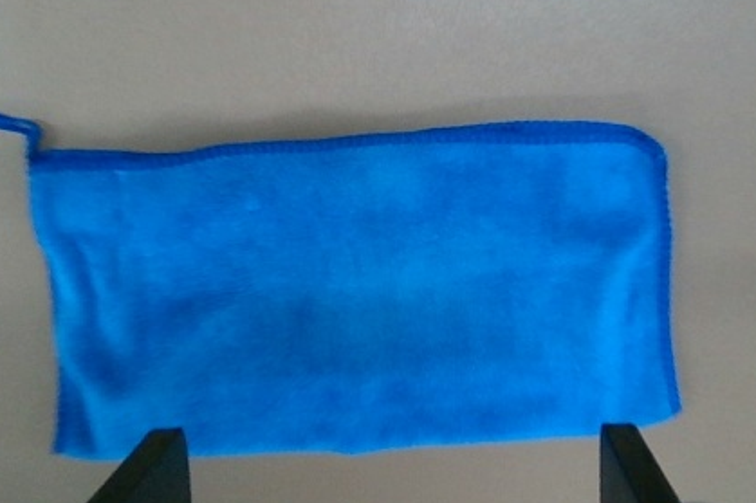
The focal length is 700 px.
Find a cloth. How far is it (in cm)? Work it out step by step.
Position in the image: (442, 285)
Edge pixels: (51, 285), (668, 272)
Size in the image = sqrt((668 - 51)**2 + (285 - 272)**2) = 617 px
Real size ~ 28.1 cm
Depth = focal length * real size / size in the image = 700 * 28.1 / 617 = 31.9 cm
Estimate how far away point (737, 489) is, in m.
0.340
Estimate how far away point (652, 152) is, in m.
0.305
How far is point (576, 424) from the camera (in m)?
0.331
